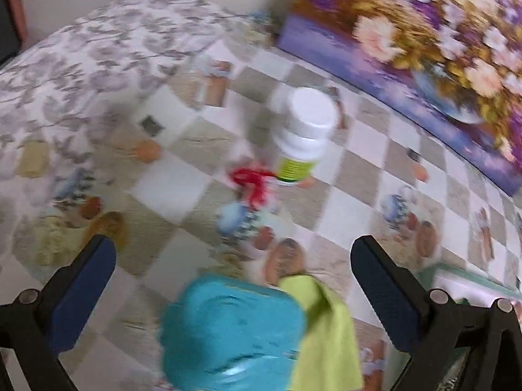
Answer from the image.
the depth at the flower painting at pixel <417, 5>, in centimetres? About 30.9 cm
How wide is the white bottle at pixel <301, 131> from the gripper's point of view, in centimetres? About 5.5 cm
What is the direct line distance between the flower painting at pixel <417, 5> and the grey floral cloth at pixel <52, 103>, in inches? About 22.3 in
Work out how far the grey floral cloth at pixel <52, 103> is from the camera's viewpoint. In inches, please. About 13.1 in
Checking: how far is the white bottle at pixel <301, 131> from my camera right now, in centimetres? About 23.6 cm
